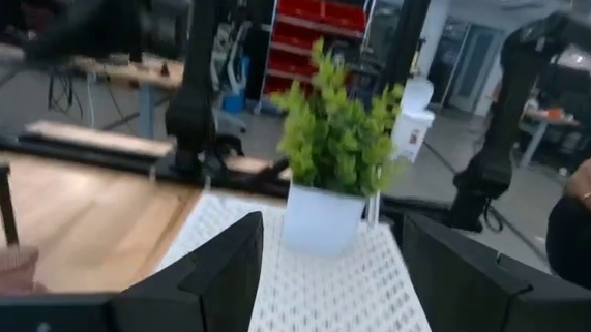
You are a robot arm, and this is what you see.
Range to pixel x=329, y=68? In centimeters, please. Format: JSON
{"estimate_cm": 26.4}
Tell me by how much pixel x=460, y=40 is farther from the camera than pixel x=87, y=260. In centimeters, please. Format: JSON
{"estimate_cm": 436.4}
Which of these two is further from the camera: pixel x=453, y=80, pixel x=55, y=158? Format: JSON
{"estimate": "pixel x=453, y=80"}
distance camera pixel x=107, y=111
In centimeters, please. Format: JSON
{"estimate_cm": 286.2}
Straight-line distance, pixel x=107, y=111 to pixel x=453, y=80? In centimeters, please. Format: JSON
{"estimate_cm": 459.7}
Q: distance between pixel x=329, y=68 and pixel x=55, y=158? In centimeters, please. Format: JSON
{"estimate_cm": 65.3}
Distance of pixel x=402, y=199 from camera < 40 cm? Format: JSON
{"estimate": false}
